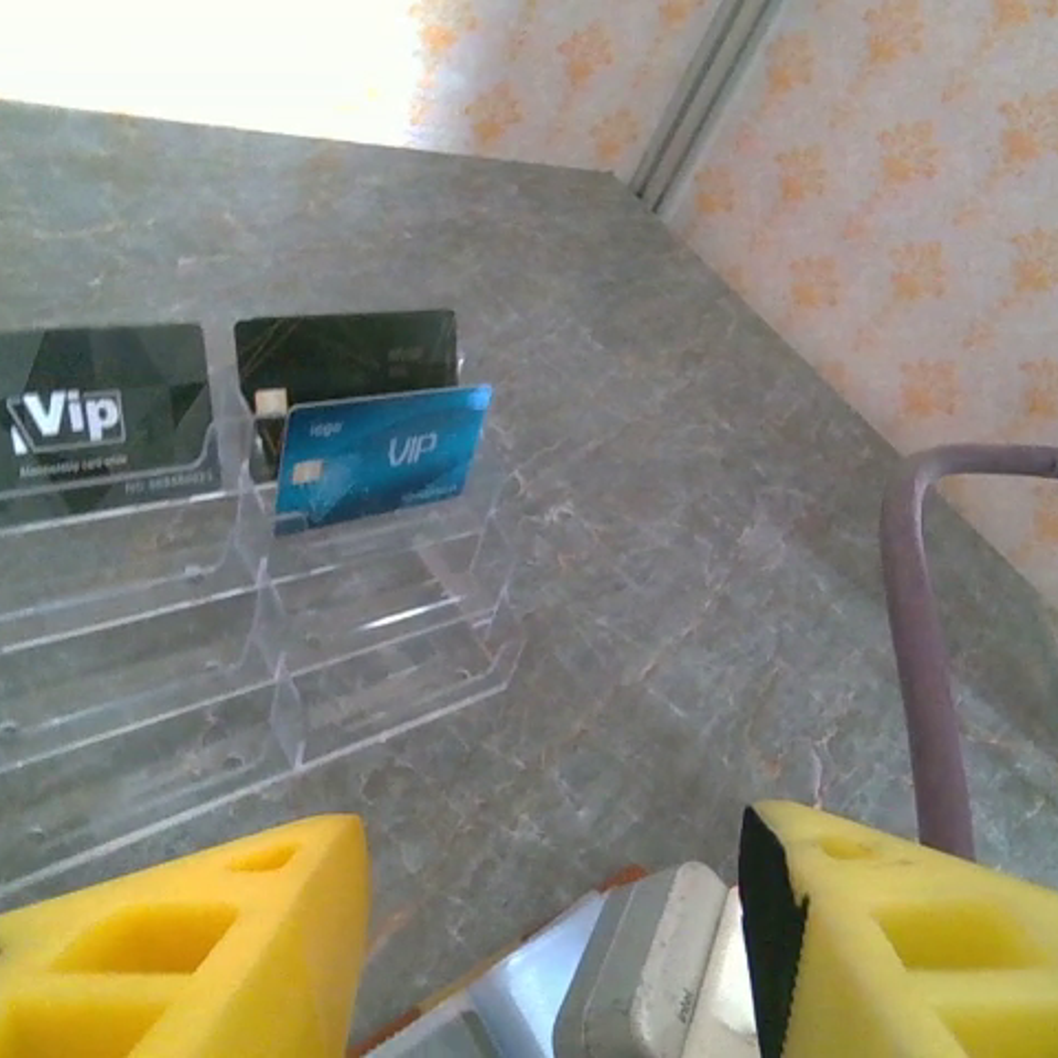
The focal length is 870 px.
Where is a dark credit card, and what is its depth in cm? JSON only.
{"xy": [71, 419], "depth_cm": 24.4}
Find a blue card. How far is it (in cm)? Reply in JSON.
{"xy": [360, 457], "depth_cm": 31.0}
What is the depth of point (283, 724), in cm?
31.3
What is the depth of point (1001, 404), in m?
0.663
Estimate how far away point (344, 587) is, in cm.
36.6
